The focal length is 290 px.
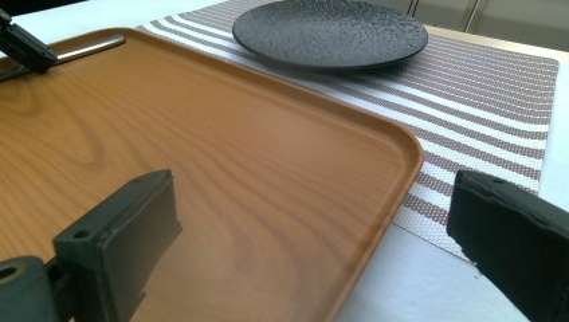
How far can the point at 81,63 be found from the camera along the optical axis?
298 mm

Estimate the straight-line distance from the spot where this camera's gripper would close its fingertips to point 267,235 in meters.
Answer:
0.05

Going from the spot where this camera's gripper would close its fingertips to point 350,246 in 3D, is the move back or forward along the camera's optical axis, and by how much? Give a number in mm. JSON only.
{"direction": "forward", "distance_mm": 35}

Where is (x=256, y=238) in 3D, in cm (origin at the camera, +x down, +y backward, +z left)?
(4.0, -15.1, 1.4)

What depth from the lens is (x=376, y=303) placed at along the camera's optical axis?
130mm

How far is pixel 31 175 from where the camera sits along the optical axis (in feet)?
0.60

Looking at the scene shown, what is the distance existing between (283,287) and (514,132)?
211mm

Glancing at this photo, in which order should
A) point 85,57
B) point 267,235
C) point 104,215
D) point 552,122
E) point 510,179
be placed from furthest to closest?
point 85,57
point 552,122
point 510,179
point 267,235
point 104,215

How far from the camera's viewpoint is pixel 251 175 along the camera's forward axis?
18.3 cm

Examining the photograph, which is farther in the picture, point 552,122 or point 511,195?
point 552,122

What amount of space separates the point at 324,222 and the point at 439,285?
61 mm

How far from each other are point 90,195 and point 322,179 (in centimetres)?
13.8

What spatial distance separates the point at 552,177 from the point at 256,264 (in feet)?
0.64

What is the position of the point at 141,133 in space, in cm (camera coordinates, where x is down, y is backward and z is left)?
(-2.0, -21.2, 10.4)

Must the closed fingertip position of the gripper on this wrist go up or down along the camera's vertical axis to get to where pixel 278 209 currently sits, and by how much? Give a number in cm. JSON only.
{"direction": "down", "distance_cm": 2.1}

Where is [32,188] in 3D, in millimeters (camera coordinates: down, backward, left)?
(17, -175, 152)

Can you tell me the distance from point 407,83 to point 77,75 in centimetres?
31.4

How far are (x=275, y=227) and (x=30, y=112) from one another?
23.0cm

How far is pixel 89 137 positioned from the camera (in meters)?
0.21

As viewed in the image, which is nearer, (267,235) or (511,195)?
(511,195)

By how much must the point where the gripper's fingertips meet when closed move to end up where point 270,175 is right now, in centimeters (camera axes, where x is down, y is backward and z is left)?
(0.2, -7.0, 1.7)

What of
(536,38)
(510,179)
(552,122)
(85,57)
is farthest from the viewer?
(536,38)

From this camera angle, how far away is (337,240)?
0.15 metres

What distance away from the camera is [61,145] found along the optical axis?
7.99 inches

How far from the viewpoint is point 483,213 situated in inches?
3.17

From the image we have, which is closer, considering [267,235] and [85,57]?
[267,235]

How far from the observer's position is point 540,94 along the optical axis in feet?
0.85
